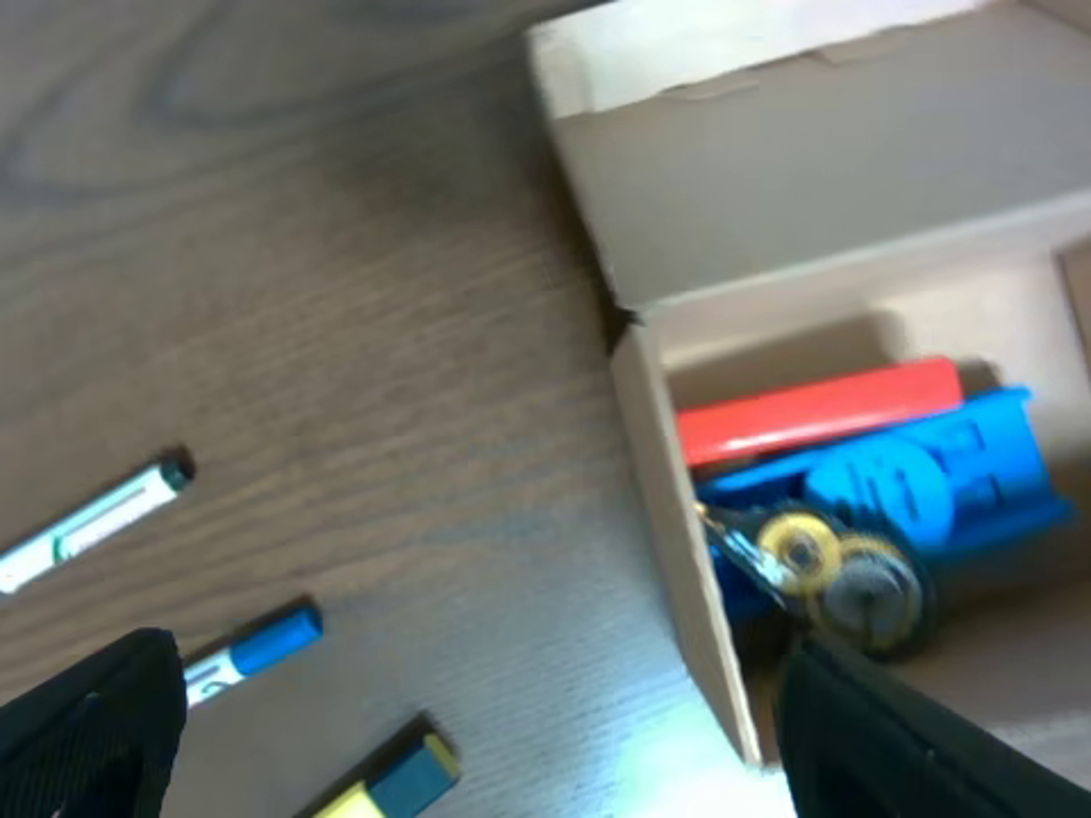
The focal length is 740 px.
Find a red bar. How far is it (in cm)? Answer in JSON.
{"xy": [839, 407], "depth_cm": 27.3}
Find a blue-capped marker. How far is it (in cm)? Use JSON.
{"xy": [294, 632], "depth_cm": 31.1}
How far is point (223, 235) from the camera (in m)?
0.336
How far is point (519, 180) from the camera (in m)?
0.324
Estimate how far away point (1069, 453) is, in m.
0.295
